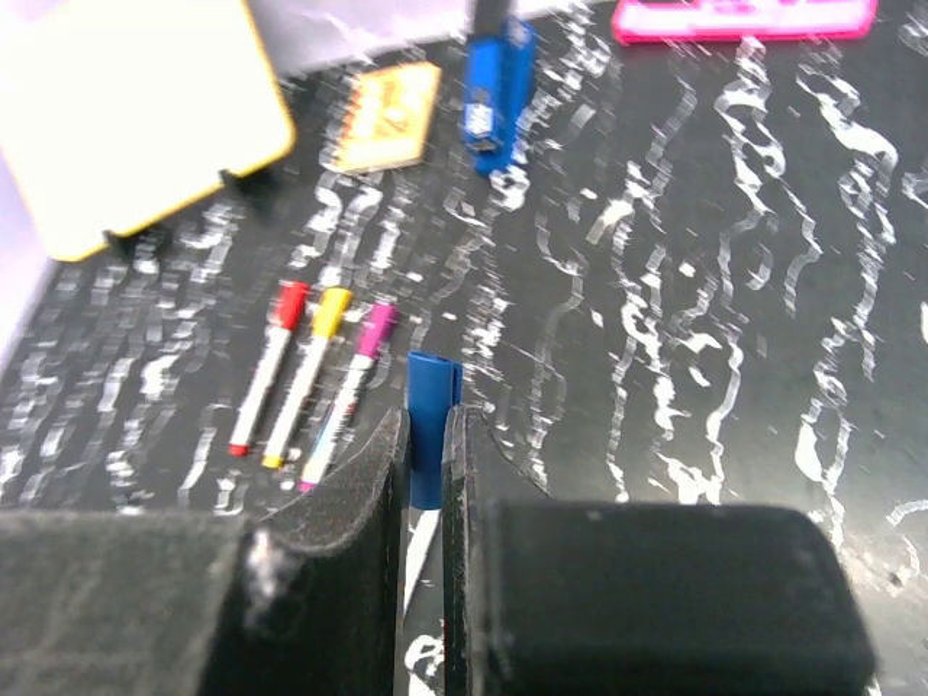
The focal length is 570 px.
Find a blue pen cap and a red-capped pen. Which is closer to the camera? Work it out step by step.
Blue pen cap: pixel (432, 377), depth ≈ 14.2 cm
Red-capped pen: pixel (292, 303), depth ≈ 45.2 cm
Comparison: 14.2 < 45.2
Answer: blue pen cap
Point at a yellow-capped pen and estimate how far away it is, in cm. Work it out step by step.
Pixel: (337, 297)
Edge pixels: (267, 465), (340, 288)
Size in pixels = √((340 - 267)² + (465 - 288)²) = 191 px
Real size ≈ 14.1 cm
Depth = focal length · real size / size in pixels = 570 · 14.1 / 191 = 42.1 cm
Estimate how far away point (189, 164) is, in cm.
53.5
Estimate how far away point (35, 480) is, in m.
0.513
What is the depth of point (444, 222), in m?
0.433
